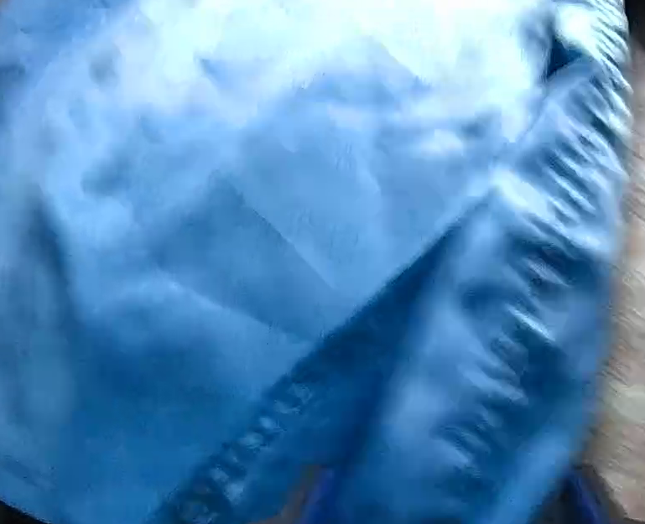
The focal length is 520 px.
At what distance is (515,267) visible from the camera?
0.357ft

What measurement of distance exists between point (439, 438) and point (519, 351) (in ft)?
0.084

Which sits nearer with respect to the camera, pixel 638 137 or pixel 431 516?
pixel 431 516

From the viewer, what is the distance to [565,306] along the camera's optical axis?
105mm

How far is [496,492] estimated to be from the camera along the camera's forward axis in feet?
0.328

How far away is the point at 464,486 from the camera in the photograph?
0.100 metres

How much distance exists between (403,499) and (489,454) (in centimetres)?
2.1

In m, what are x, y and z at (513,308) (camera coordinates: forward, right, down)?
(0.107, 0.042, 0.010)

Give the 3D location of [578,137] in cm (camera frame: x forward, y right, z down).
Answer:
(11.7, 6.3, -3.4)

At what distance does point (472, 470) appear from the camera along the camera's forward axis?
10.1 centimetres

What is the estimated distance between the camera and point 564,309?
0.105m

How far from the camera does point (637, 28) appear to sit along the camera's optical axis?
160mm

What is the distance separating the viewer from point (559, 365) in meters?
0.103

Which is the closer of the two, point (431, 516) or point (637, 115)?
point (431, 516)

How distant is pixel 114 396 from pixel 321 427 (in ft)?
0.261

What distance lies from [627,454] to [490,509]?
0.042 metres

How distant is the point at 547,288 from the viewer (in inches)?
4.19

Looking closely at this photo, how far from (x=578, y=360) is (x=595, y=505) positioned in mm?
33

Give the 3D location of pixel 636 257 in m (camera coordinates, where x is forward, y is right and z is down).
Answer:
(0.126, 0.088, -0.003)
